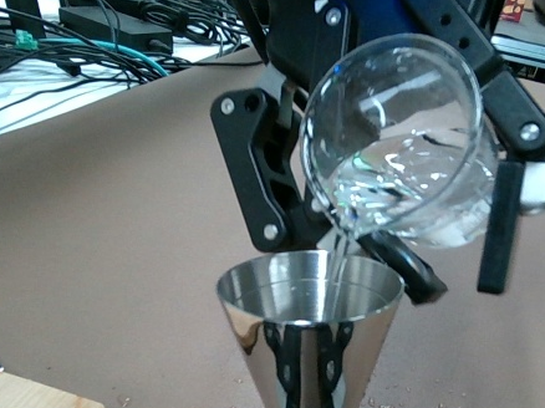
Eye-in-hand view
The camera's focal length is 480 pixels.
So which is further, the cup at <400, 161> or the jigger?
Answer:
That would be the cup.
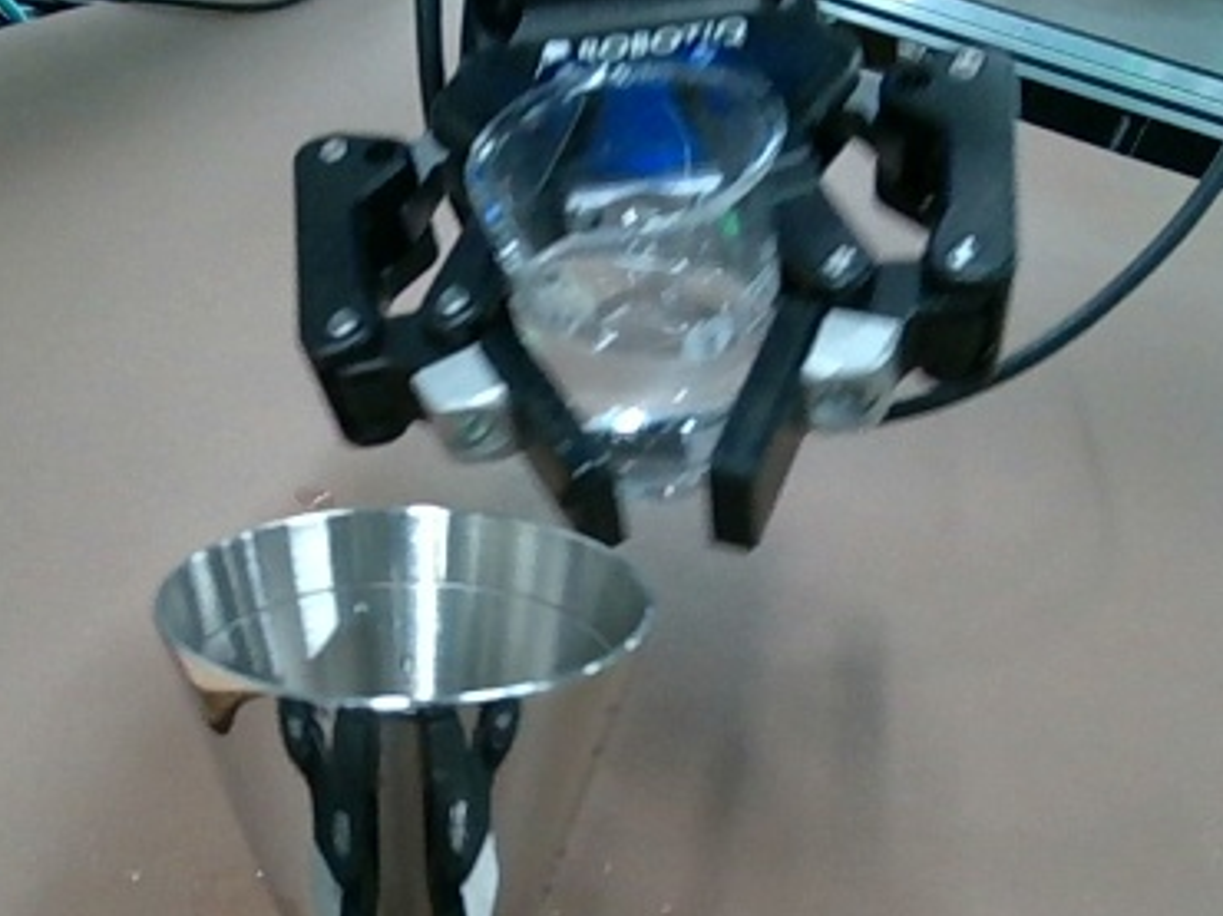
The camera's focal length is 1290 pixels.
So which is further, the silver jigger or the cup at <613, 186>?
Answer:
That would be the cup.
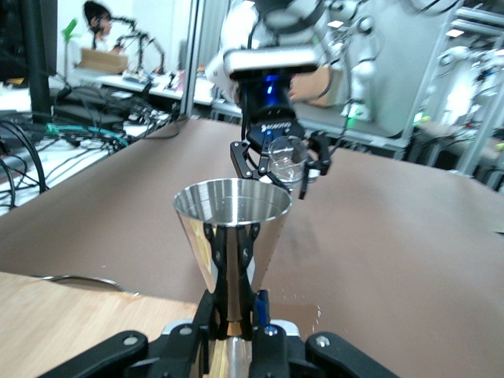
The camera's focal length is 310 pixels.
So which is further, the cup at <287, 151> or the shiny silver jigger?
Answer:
That would be the cup.
